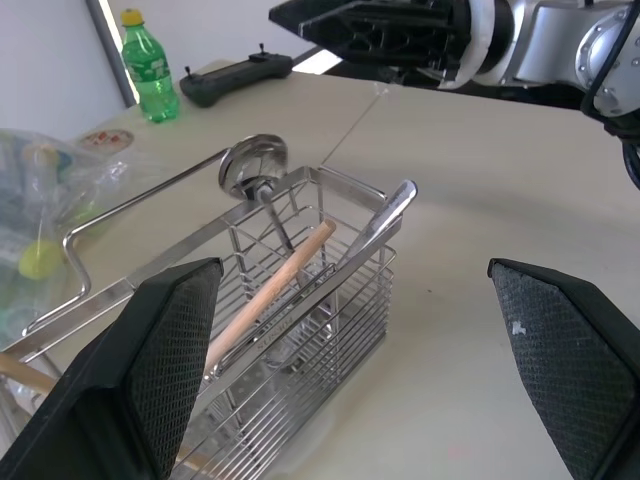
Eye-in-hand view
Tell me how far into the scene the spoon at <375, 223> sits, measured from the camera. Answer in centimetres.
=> 22.4 cm
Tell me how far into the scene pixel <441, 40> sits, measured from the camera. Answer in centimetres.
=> 20.1 cm
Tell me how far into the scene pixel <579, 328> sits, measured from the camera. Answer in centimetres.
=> 6.8 cm
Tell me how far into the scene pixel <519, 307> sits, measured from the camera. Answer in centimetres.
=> 8.8 cm
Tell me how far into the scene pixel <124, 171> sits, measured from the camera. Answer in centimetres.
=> 49.1 cm
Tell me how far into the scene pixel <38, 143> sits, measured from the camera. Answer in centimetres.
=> 44.4 cm
